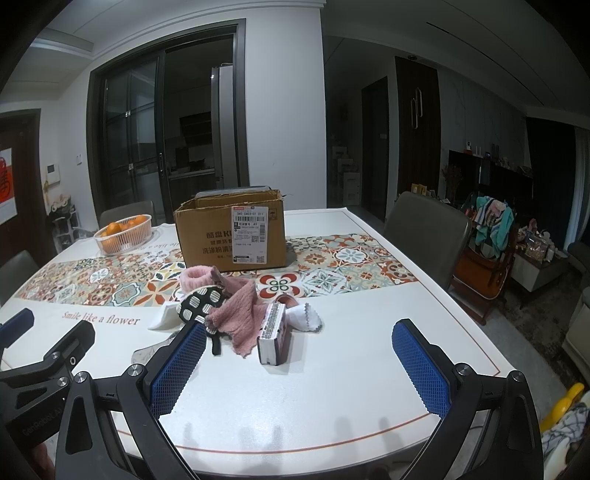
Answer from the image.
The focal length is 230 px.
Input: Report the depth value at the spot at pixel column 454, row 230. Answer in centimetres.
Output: about 45.2 centimetres
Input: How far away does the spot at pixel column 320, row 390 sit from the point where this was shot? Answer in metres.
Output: about 0.234 metres
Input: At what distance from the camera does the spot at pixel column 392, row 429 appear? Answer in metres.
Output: about 0.173 metres
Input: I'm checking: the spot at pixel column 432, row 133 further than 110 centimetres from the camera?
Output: yes
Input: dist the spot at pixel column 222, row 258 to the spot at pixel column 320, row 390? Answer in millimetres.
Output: about 339 millimetres
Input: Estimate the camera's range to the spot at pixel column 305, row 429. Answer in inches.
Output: about 7.4 inches
